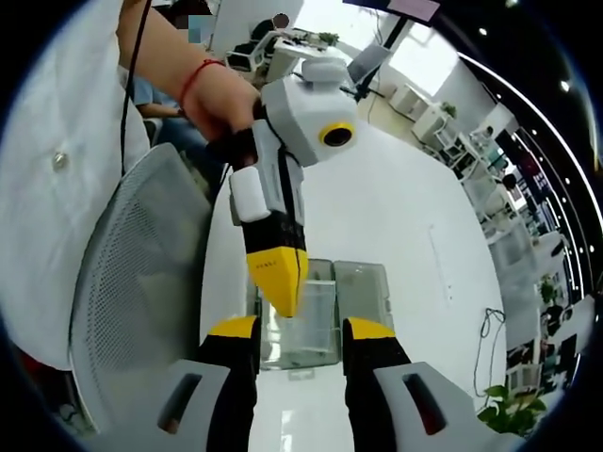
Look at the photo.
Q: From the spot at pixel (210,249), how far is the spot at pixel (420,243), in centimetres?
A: Approximately 49.8 centimetres.
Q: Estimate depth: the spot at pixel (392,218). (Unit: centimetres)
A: Approximately 47.4 centimetres.
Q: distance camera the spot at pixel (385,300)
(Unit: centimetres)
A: Approximately 32.0 centimetres.
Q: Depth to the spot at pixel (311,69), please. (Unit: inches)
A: Approximately 4.2 inches.
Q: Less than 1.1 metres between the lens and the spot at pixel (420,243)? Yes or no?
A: Yes.
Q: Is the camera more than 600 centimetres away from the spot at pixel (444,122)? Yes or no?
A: No.
